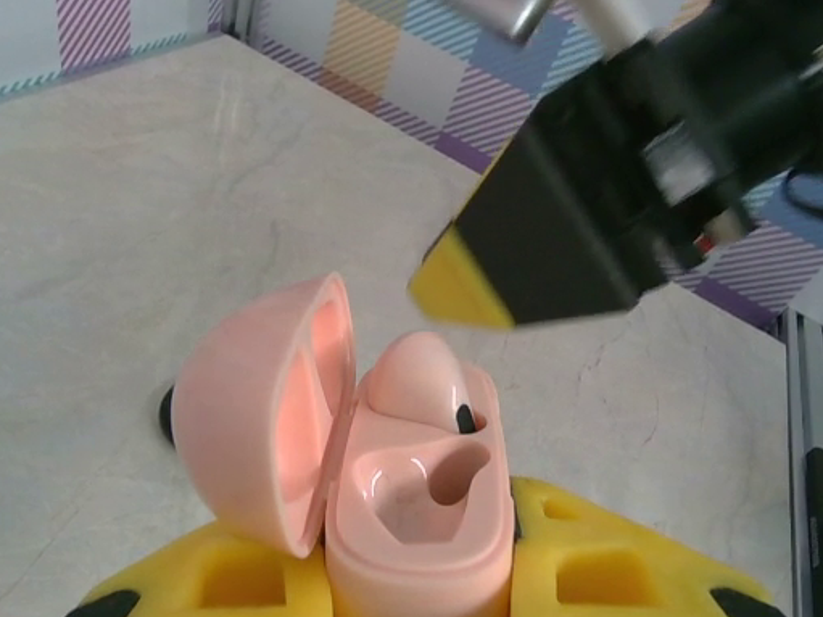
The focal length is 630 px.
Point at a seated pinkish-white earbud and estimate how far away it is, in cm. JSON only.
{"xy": [414, 384], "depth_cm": 8.0}
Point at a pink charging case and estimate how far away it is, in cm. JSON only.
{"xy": [292, 461], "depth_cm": 6.3}
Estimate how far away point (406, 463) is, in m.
0.073
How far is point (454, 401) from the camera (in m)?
0.079
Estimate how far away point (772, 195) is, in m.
0.646
